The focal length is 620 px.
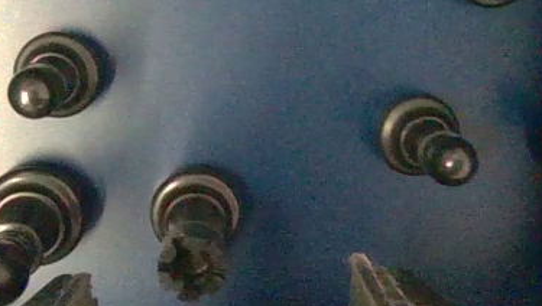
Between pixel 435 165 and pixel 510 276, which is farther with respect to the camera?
pixel 510 276

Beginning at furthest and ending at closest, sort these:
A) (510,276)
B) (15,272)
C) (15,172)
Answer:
(510,276) → (15,172) → (15,272)

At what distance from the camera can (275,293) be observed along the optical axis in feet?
0.430

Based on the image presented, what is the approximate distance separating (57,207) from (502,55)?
89 mm

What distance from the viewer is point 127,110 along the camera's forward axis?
117mm

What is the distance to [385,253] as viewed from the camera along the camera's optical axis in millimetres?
131

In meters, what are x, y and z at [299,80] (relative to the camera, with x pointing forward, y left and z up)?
(0.119, -0.005, 0.014)

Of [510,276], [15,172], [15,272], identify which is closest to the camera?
[15,272]

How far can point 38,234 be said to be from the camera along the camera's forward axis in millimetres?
105

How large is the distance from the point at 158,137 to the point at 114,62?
0.017 meters

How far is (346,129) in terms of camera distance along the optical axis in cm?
12.3

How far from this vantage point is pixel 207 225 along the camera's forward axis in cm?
10.7

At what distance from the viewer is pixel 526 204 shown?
13.1cm

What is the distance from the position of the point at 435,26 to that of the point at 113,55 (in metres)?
0.061

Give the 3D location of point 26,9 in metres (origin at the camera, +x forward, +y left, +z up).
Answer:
(0.110, 0.045, 0.027)

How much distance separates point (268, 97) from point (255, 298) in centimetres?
4.2

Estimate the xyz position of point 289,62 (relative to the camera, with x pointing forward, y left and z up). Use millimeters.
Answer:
(118, -3, 17)

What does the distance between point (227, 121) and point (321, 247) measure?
0.106ft

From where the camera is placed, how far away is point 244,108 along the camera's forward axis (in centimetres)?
11.9

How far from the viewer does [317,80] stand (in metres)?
0.119

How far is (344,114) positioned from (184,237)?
0.041 metres

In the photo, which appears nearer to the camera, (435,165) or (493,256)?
(435,165)
